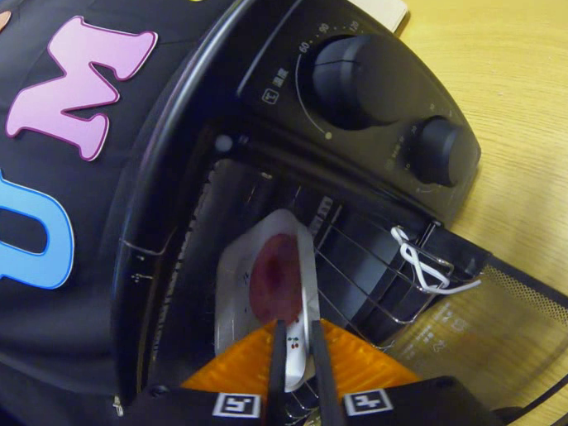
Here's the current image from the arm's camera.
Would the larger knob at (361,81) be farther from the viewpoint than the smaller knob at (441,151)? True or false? false
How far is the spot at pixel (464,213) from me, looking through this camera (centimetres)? 17.9 centimetres
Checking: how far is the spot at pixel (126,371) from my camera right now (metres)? 0.095 metres
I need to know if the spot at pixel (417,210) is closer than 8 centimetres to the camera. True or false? false
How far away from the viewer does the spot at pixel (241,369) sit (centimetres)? 8.7 centimetres
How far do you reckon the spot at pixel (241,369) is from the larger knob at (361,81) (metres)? 0.123 metres
